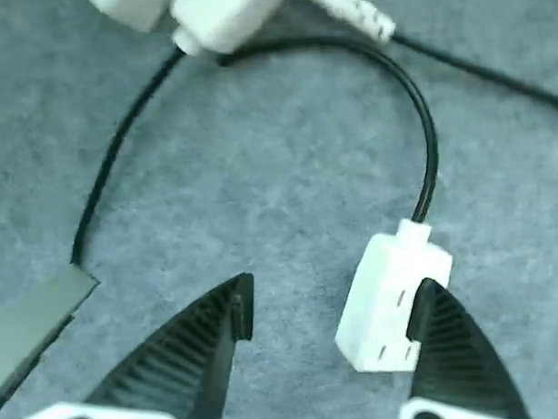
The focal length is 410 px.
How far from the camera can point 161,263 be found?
0.19 meters

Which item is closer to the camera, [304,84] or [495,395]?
[495,395]

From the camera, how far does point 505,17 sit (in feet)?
0.43

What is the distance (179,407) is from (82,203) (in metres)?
0.14

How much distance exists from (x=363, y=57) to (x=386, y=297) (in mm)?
85

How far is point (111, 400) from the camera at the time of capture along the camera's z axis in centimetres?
7.8

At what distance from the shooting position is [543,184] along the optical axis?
0.461ft

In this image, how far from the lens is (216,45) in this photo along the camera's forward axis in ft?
0.47

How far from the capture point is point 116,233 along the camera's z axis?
0.19 meters

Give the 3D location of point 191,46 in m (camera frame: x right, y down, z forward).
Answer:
(-0.029, -0.053, 0.136)

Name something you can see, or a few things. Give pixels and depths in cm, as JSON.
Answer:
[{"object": "white outlet socket", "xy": [389, 302], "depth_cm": 13.8}]

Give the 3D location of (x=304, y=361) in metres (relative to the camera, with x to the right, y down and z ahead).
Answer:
(0.012, 0.067, 0.182)

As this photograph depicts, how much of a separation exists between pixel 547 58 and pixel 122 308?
202 millimetres

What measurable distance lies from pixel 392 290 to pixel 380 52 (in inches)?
3.22

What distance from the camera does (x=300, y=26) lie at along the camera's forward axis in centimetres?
15.0

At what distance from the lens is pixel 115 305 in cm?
20.2

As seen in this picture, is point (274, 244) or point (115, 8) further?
point (274, 244)

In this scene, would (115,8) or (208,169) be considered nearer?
(115,8)
